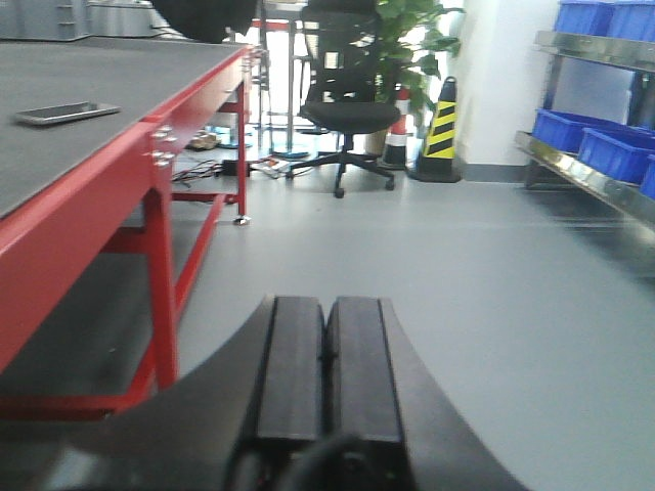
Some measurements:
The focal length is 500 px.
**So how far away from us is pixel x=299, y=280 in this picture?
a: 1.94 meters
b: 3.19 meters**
a

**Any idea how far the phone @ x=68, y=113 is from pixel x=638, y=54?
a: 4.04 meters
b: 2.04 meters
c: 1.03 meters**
b

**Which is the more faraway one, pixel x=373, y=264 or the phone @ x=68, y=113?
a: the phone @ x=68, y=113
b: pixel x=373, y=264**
b

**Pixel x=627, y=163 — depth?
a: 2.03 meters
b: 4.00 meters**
a

